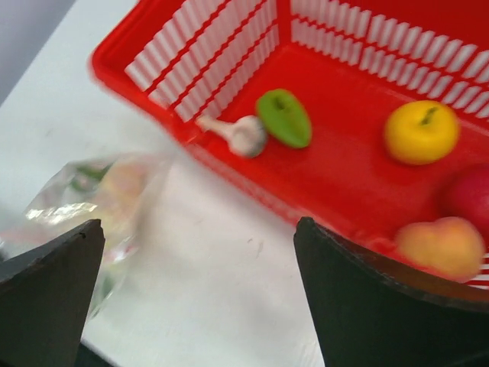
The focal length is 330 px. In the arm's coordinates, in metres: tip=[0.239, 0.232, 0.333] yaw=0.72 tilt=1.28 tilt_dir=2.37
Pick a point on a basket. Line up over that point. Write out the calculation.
Basket: pixel (221, 53)
Spot straight below the gripper: (259, 284)
Offset right in the picture ~ -0.021 m
Offset up in the picture ~ 0.292 m
Picture right, in the arm's axes = (cos(yaw), sin(yaw)) = (cos(0.72), sin(0.72)) = (0.752, 0.659)
Picture up, in the arm's axes = (-sin(yaw), cos(yaw)) = (-0.659, 0.752)
Move = offset right * picture right + offset up * picture up = -0.021 * (0.752, 0.659) + 0.292 * (-0.659, 0.752) = (-0.208, 0.206) m
Goal = tip + move = (0.239, 0.232) + (-0.208, 0.206) = (0.031, 0.438) m
Length of the move = sqrt((-0.208)**2 + 0.206**2) = 0.293 m
Lined up to begin with (within 0.02 m)? 0.293 >= 0.02, so no
